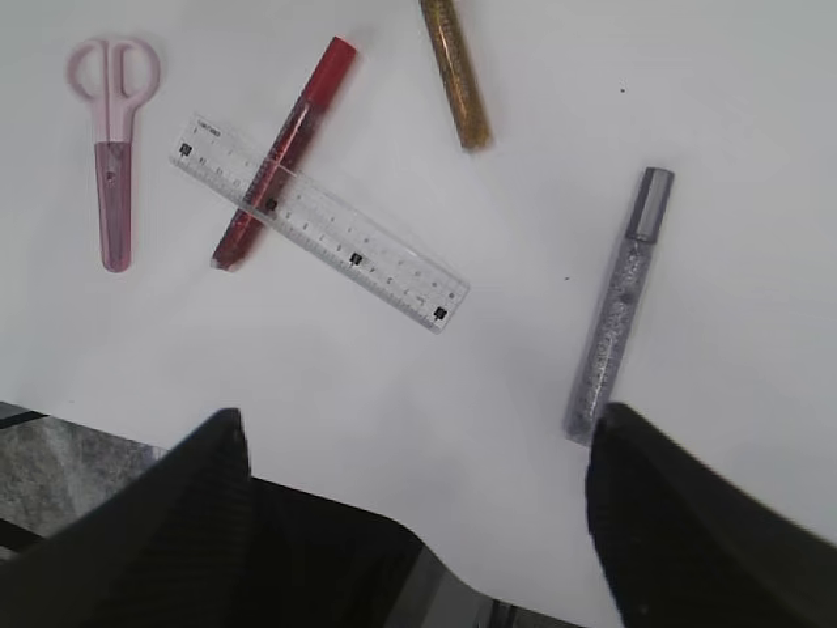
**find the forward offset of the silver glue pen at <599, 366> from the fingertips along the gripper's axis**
14.9 centimetres.

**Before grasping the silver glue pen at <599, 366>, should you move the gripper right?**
Yes.

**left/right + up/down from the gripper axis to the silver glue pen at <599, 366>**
Right 8.6 centimetres, down 7.9 centimetres.

